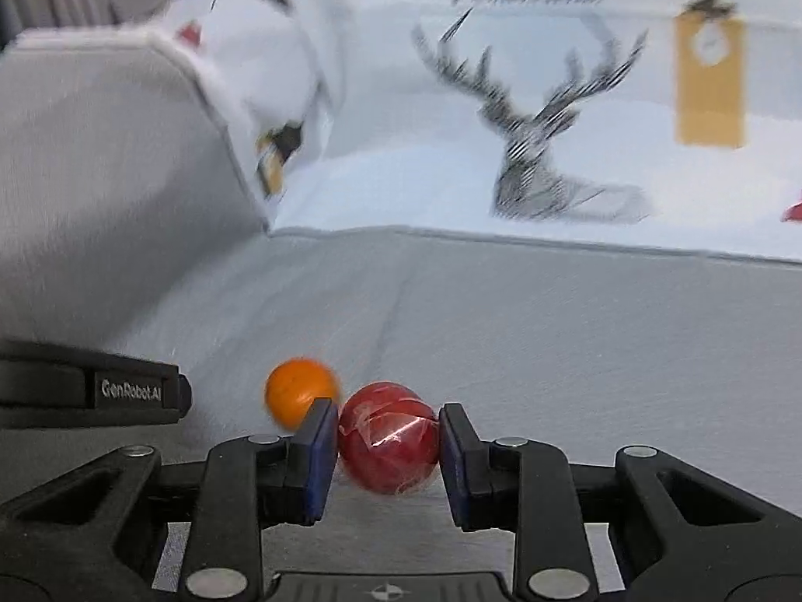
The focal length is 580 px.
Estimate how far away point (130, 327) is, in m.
0.35
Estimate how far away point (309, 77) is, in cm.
49.3
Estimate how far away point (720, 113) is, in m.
0.42
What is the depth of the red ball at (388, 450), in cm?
13.7
